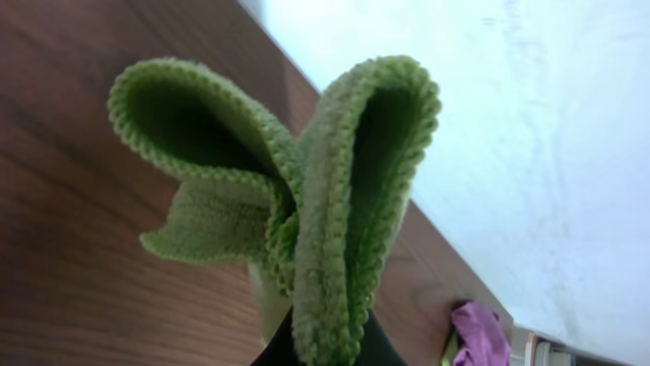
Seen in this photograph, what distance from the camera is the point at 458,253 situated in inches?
22.82

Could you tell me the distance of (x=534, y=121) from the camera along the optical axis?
29.7cm

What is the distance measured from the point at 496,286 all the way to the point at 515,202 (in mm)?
426

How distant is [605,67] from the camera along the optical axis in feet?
0.78

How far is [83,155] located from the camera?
155 mm

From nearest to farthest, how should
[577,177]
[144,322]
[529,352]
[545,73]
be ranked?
[144,322], [545,73], [577,177], [529,352]

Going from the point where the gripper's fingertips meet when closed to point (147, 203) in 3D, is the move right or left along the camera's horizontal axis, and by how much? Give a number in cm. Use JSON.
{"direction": "left", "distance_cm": 9.6}

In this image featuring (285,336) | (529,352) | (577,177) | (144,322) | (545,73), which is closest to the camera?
(285,336)

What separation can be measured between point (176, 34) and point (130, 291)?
144mm

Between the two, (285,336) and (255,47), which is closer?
(285,336)

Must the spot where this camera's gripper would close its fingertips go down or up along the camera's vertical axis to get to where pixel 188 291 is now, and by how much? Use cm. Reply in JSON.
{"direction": "down", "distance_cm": 3.0}

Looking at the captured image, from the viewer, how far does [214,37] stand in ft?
0.68

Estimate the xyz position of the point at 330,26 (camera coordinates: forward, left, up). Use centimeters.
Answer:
(24.9, -0.2, 11.9)

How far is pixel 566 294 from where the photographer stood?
0.70 m

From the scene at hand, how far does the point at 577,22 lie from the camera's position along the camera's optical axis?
215mm

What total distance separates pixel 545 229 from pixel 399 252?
237 millimetres

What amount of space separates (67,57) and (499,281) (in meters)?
0.81

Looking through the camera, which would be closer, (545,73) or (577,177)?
(545,73)

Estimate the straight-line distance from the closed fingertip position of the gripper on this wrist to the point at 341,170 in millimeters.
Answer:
45

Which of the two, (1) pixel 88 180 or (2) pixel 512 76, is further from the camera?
(2) pixel 512 76

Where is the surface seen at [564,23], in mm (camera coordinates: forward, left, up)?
(217, -157, 106)

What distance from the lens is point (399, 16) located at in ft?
0.77

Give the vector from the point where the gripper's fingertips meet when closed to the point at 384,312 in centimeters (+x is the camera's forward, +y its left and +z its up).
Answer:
(27.8, -6.5, -11.2)

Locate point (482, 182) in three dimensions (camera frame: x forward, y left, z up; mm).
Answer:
(398, -187, 1)

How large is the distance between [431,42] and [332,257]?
0.759 ft

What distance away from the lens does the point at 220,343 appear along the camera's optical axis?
0.21 m

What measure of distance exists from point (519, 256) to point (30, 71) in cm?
66.4
